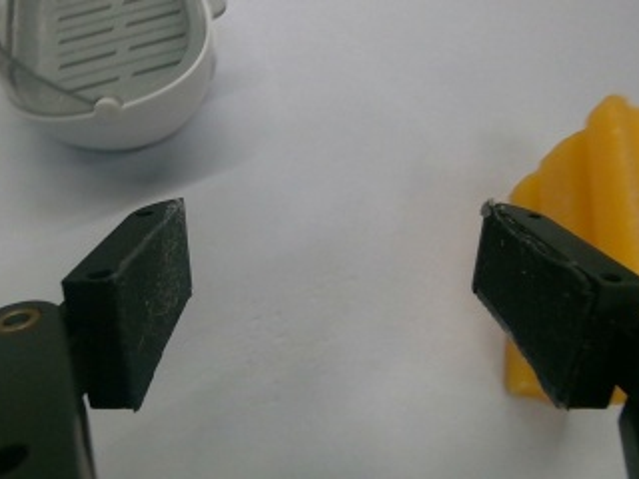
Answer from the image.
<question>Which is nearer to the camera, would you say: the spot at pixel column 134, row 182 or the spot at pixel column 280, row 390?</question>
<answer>spot at pixel column 280, row 390</answer>
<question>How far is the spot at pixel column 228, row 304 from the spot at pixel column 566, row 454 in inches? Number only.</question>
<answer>5.8</answer>
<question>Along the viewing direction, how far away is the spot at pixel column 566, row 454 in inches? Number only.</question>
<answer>6.9</answer>
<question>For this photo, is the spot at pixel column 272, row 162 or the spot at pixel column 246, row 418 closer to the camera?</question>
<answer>spot at pixel column 246, row 418</answer>
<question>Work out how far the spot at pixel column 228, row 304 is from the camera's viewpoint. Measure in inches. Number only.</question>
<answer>7.0</answer>
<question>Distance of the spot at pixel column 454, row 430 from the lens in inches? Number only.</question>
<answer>6.7</answer>
